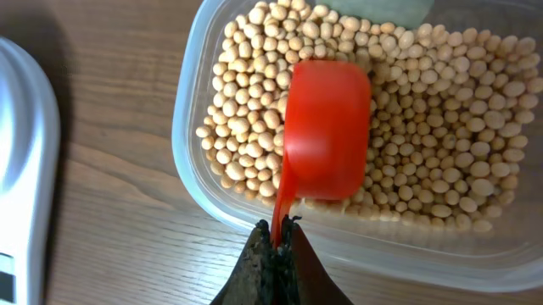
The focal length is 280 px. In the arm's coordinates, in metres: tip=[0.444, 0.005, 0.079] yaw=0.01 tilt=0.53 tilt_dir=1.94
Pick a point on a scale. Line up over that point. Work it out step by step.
Scale: pixel (29, 110)
Going straight down, the gripper lands at: (296, 212)
Error right in the image ≈ -0.187 m
Error up in the image ≈ 0.068 m
Image right, in the arm's axes = (cos(yaw), sin(yaw)) = (cos(0.01), sin(0.01)) = (1.000, 0.010)
Image up, in the arm's axes = (-sin(yaw), cos(yaw)) = (-0.010, 1.000)
Move = error right × image right + error up × image up = -0.187 × (1.000, 0.010) + 0.068 × (-0.010, 1.000) = (-0.188, 0.066) m
New position = tip + move = (0.444, 0.005) + (-0.188, 0.066) = (0.256, 0.071) m
Length of the move = √((-0.188)² + 0.066²) = 0.199 m
Lined up before moving (within 0.02 m)? 0.199 ≥ 0.02, so no
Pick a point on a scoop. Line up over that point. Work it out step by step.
Scoop: pixel (327, 119)
Going straight down, the gripper lands at: (296, 212)
Error right in the image ≈ 0.019 m
Error up in the image ≈ 0.047 m
Image right, in the arm's axes = (cos(yaw), sin(yaw)) = (cos(0.01), sin(0.01)) = (1.000, 0.010)
Image up, in the arm's axes = (-sin(yaw), cos(yaw)) = (-0.010, 1.000)
Move = error right × image right + error up × image up = 0.019 × (1.000, 0.010) + 0.047 × (-0.010, 1.000) = (0.019, 0.047) m
New position = tip + move = (0.444, 0.005) + (0.019, 0.047) = (0.463, 0.052) m
Length of the move = √(0.019² + 0.047²) = 0.051 m
Lined up before moving (within 0.02 m)? 0.051 ≥ 0.02, so no
